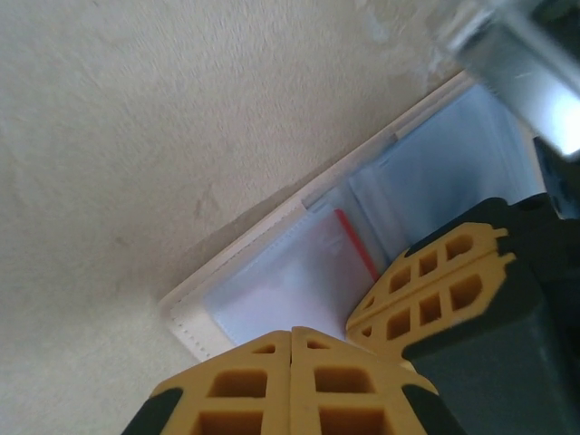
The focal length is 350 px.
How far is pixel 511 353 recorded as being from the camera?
8.1cm

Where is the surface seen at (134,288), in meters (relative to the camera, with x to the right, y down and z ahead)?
(-0.048, 0.023, 0.112)

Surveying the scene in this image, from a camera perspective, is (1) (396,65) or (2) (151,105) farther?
(1) (396,65)

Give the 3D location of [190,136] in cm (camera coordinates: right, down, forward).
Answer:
(-2.9, -2.4, 10.8)

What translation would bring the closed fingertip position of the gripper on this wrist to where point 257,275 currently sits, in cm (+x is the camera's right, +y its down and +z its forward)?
(-1.1, -1.3, 3.2)

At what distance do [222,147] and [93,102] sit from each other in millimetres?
38

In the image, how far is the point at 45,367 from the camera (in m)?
0.108

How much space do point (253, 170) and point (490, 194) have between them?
107 millimetres

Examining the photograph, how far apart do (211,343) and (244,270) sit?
0.095 ft

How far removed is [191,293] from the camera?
0.388 ft

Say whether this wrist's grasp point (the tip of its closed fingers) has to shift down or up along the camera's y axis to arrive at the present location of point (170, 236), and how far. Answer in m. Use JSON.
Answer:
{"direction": "up", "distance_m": 0.028}

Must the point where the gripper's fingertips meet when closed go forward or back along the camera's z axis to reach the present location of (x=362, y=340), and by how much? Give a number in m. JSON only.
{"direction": "forward", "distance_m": 0.025}

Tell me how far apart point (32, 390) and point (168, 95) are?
99mm

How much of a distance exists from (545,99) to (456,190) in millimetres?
89

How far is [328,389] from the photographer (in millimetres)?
74

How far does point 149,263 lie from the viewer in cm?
11.2

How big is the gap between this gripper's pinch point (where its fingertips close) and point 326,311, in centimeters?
4.7

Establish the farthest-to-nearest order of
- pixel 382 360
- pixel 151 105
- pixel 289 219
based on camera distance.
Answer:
pixel 289 219, pixel 151 105, pixel 382 360

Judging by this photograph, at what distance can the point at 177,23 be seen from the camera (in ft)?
0.331

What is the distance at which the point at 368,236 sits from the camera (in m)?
0.137

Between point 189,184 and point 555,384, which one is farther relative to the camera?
point 189,184

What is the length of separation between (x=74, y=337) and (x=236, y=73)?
0.096 meters

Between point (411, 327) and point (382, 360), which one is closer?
point (382, 360)

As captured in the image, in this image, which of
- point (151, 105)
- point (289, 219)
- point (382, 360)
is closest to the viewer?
point (382, 360)

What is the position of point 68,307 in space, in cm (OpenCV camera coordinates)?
(-6.6, 2.8, 10.6)

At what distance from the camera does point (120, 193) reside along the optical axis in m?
0.105

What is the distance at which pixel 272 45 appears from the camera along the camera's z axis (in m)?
0.111
